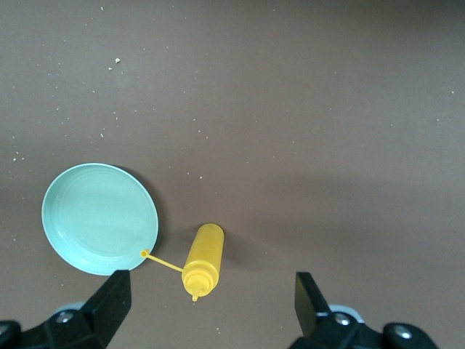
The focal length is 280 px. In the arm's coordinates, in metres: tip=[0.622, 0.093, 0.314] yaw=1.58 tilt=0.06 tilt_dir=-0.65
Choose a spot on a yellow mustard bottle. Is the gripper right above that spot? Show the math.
Yellow mustard bottle: at (200, 273)
Going straight down, the gripper lands at: (232, 181)
Offset right in the image ≈ -0.037 m
Offset up in the image ≈ -0.090 m
Image right, in the arm's axes = (cos(yaw), sin(yaw)) = (cos(1.58), sin(1.58)) = (-0.009, 1.000)
Image up, in the arm's axes = (-sin(yaw), cos(yaw)) = (-1.000, -0.009)
Move = offset right * image right + offset up * image up = -0.037 * (-0.009, 1.000) + (-0.090) * (-1.000, -0.009) = (0.090, -0.036) m
Target = tip + move = (0.622, 0.093) + (0.090, -0.036) = (0.712, 0.057) m
Length of the move = sqrt(0.090^2 + (-0.036)^2) = 0.097 m
Lined up (within 0.02 m)? 0.097 >= 0.02, so no
